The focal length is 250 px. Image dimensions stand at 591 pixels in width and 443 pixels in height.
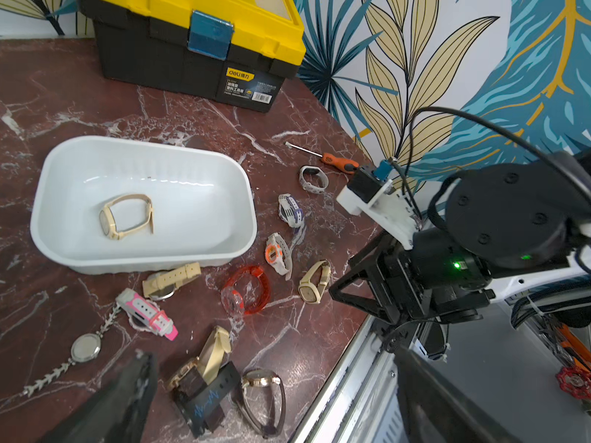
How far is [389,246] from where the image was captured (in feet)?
0.914

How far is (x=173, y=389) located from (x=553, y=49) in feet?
2.516

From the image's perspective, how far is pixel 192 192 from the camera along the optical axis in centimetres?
39.4

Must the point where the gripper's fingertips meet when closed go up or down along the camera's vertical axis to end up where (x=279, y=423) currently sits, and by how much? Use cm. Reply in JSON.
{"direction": "down", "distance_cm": 18.3}

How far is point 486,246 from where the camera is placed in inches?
6.66

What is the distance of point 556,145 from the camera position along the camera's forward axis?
0.525 metres

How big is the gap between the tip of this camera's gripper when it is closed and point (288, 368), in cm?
29.6

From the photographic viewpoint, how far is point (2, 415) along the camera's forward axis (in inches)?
8.12

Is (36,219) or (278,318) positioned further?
(278,318)

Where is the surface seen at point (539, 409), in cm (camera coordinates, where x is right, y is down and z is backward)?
(49.4, 36.0, -55.2)

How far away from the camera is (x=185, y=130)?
0.449 m

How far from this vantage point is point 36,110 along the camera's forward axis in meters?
0.335

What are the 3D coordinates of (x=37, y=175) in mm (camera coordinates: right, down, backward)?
(-343, -57, -300)

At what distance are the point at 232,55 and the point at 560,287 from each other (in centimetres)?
85.7

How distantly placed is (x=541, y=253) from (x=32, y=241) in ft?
1.538

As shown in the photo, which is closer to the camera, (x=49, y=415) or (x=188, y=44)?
(x=49, y=415)

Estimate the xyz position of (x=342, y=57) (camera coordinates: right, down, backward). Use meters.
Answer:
(0.125, -0.418, -0.687)

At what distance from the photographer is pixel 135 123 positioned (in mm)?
405

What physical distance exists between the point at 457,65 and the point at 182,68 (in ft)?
1.853

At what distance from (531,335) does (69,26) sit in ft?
3.956

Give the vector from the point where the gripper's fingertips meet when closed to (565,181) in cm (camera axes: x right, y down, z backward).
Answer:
(15.8, -7.1, -5.7)

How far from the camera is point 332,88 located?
741 millimetres

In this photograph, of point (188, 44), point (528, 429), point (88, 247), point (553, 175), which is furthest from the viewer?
point (528, 429)

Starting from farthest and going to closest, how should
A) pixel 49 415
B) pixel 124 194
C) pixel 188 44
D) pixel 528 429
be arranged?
1. pixel 528 429
2. pixel 188 44
3. pixel 124 194
4. pixel 49 415

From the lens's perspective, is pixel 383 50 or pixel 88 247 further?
pixel 383 50

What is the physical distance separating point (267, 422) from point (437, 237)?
288 mm

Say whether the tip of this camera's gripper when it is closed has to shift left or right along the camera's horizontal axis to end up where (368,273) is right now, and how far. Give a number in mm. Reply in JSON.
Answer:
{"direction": "right", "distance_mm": 80}
